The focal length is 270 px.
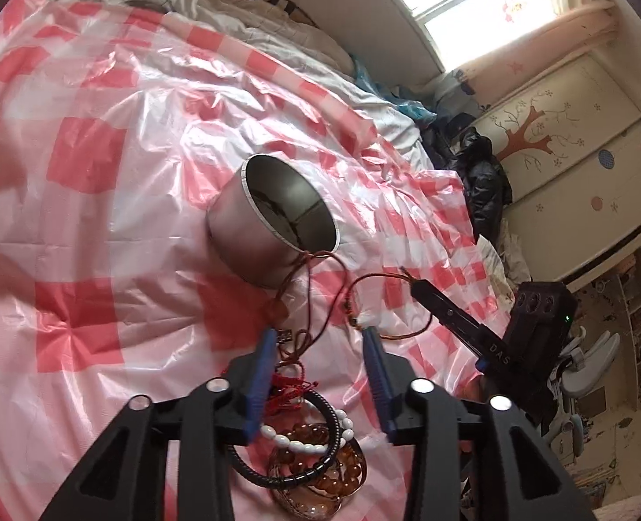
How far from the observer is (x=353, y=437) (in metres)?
0.18

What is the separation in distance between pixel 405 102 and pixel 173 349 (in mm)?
1234

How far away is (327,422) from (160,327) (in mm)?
125

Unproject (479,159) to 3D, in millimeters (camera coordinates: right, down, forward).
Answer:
(684, -434, 965)

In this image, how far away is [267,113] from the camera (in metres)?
0.34

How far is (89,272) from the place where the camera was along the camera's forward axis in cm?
11.2

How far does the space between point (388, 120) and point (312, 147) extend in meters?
0.57

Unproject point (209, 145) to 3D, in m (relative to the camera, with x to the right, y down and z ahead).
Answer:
(-0.106, -0.111, 0.229)

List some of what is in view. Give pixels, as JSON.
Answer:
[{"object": "wardrobe", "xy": [584, 146]}, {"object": "white bead bracelet", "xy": [302, 441]}, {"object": "round metal tin", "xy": [272, 225]}, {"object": "red-checked plastic sheet", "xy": [78, 155]}, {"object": "black bracelet", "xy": [285, 472]}, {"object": "red cord necklace", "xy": [313, 287]}]

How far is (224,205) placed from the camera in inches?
6.88

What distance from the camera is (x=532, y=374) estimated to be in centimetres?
14.6

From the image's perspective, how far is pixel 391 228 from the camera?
423mm

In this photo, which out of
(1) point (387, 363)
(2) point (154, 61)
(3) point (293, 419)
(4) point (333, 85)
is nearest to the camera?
(1) point (387, 363)

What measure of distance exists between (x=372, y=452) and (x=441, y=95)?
147.6cm

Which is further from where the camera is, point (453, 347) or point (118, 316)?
point (453, 347)

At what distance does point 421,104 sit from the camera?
3.445ft

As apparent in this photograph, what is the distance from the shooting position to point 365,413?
0.21 m

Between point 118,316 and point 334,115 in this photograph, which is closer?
point 118,316
